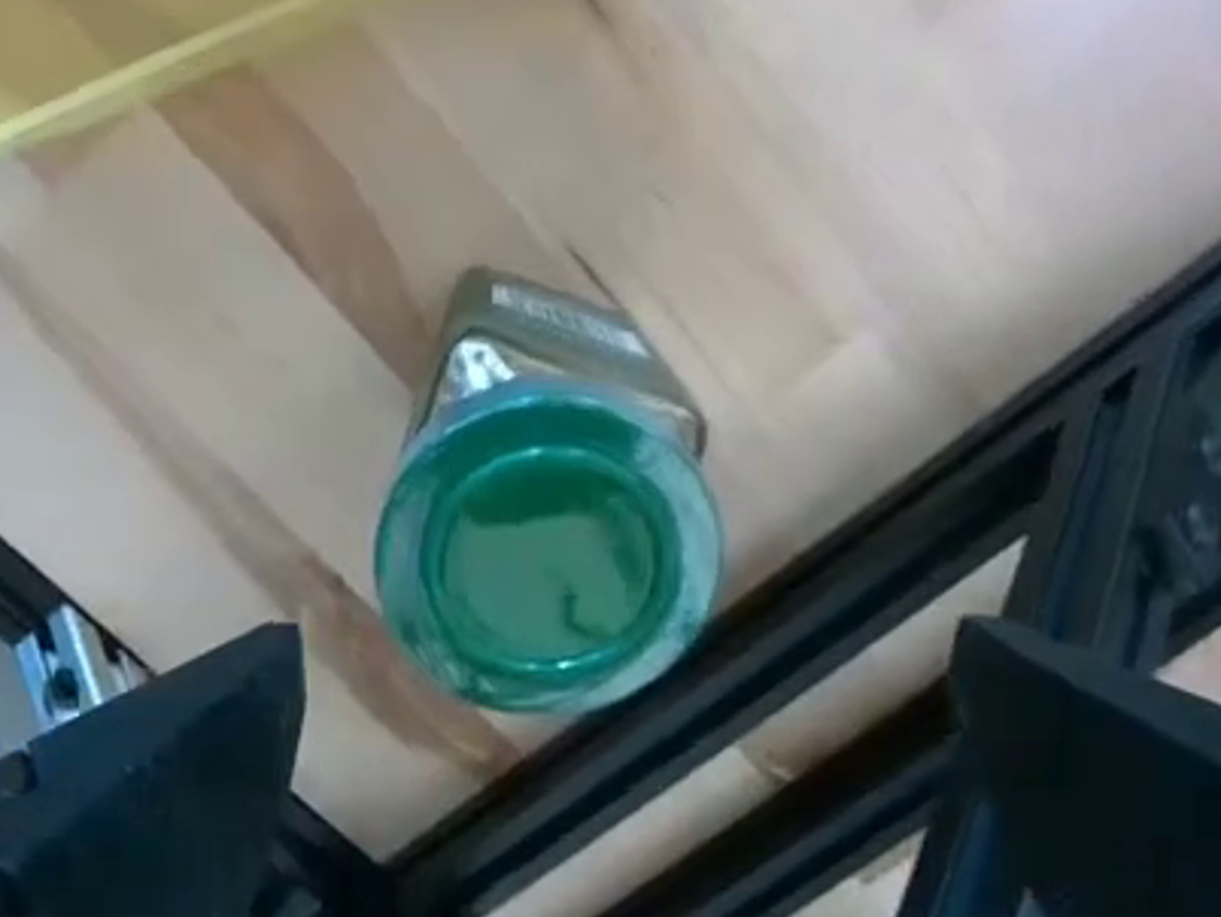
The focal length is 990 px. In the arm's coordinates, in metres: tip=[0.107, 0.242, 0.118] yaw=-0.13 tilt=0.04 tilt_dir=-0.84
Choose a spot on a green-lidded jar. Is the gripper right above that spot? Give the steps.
Green-lidded jar: pixel (542, 557)
Spot straight below the gripper: (633, 572)
Gap right in the picture ≈ -0.012 m
Gap up in the picture ≈ 0.001 m
Picture right, in the arm's axes = (cos(yaw), sin(yaw)) = (cos(-0.13), sin(-0.13)) = (0.992, -0.130)
Picture up, in the arm's axes = (-sin(yaw), cos(yaw)) = (0.130, 0.992)
Move = gap right * picture right + gap up * picture up = -0.012 * (0.992, -0.130) + 0.001 * (0.130, 0.992) = (-0.012, 0.003) m
Target = tip + move = (0.107, 0.242) + (-0.012, 0.003) = (0.095, 0.245) m
Length of the move = sqrt((-0.012)^2 + 0.003^2) = 0.012 m
Lined up (within 0.02 m)? 0.012 < 0.02, so yes
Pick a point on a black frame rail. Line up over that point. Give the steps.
Black frame rail: pixel (870, 633)
Spot straight below the gripper: (633, 572)
Gap right in the picture ≈ 0.067 m
Gap up in the picture ≈ -0.061 m
Picture right, in the arm's axes = (cos(yaw), sin(yaw)) = (cos(-0.13), sin(-0.13)) = (0.992, -0.130)
Picture up, in the arm's axes = (-sin(yaw), cos(yaw)) = (0.130, 0.992)
Move = gap right * picture right + gap up * picture up = 0.067 * (0.992, -0.130) + (-0.061) * (0.130, 0.992) = (0.059, -0.069) m
Target = tip + move = (0.107, 0.242) + (0.059, -0.069) = (0.166, 0.173) m
Length of the move = sqrt(0.059^2 + (-0.069)^2) = 0.091 m
Lined up to begin with (within 0.02 m)? 0.091 >= 0.02, so no
